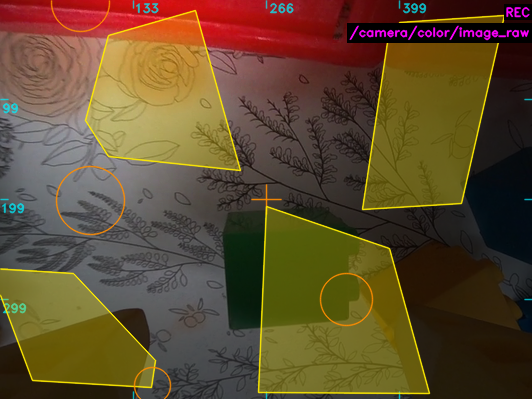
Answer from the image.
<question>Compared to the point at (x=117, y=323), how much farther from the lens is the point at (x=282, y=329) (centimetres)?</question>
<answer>5.7 cm</answer>
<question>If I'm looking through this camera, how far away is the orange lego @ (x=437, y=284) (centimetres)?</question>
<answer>11.0 cm</answer>
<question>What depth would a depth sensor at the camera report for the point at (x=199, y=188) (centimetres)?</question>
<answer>12.5 cm</answer>
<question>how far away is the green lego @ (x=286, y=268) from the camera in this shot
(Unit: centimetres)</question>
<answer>9.9 cm</answer>
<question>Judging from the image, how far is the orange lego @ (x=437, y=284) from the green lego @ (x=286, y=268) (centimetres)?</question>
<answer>5.4 cm</answer>
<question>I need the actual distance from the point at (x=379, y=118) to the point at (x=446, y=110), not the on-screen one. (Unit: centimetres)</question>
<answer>2.7 cm</answer>
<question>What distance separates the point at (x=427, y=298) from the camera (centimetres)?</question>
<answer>10.7 cm</answer>
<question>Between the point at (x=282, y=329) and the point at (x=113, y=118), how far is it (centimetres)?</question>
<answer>10.7 cm</answer>
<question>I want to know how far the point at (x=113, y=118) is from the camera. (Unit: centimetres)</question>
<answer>11.9 cm</answer>
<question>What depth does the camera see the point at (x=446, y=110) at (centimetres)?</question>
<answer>12.7 cm</answer>
